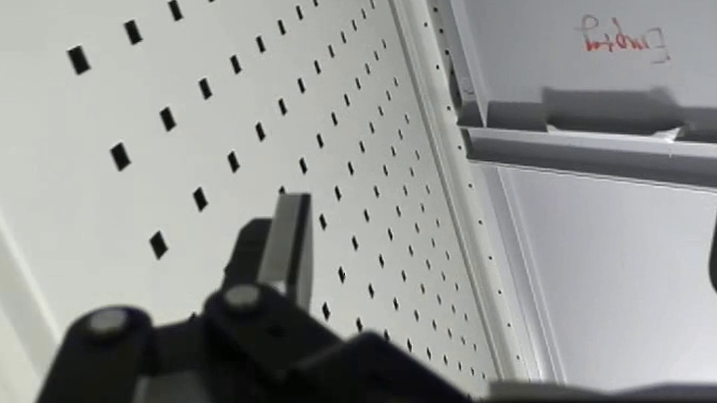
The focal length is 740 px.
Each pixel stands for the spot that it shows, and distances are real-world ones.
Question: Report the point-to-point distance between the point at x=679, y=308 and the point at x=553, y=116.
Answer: Close to 215 mm.

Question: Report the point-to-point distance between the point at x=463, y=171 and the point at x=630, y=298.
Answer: Close to 211 mm.

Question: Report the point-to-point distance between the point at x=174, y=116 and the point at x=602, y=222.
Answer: Close to 514 mm.

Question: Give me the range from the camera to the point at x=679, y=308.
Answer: 700 mm, roughly.

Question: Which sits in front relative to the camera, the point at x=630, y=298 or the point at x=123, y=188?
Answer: The point at x=123, y=188, I think.

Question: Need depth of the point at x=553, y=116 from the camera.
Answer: About 699 mm.

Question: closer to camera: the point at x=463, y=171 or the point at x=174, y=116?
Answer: I'd say the point at x=174, y=116.

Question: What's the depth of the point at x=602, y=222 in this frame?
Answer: Around 718 mm.

